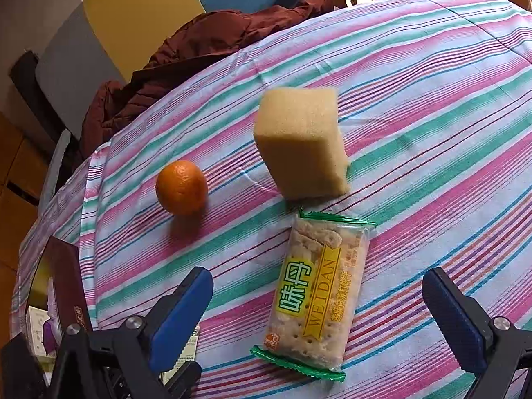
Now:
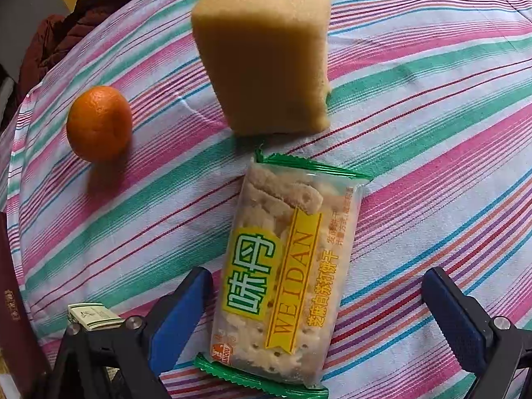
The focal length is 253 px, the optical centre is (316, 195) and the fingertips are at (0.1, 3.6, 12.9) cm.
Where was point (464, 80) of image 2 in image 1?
[454, 137]
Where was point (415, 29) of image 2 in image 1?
[413, 100]
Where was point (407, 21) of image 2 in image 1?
[407, 95]
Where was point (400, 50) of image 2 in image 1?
[401, 122]
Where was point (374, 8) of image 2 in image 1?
[381, 87]
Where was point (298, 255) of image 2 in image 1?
[326, 274]
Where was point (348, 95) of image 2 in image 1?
[362, 166]
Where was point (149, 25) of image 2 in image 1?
[209, 108]
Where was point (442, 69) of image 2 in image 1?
[435, 132]
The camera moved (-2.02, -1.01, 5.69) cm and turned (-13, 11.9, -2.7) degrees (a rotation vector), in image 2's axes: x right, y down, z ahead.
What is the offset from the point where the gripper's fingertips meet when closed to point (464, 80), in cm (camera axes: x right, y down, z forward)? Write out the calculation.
Match in image 1: (454, 137)
Lens distortion: too large to triangulate
Depth ≈ 13.8 cm
Right of the camera ≈ 10.1 cm
Down from the camera ≈ -7.9 cm
Offset = (right, down, depth) - fingertips = (10.1, -7.9, 13.8) - (0.1, 3.6, 12.9) = (10.0, -11.5, 0.9) cm
If I closed now, would that point be between the fingertips? no
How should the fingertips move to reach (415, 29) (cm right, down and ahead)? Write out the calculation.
Match in image 1: (413, 100)
Lens distortion: too large to triangulate
Depth ≈ 14.9 cm
Right of the camera ≈ 7.4 cm
Down from the camera ≈ -12.5 cm
Offset = (right, down, depth) - fingertips = (7.4, -12.5, 14.9) - (0.1, 3.6, 12.9) = (7.3, -16.1, 2.0) cm
If I closed now, would that point be between the fingertips? no
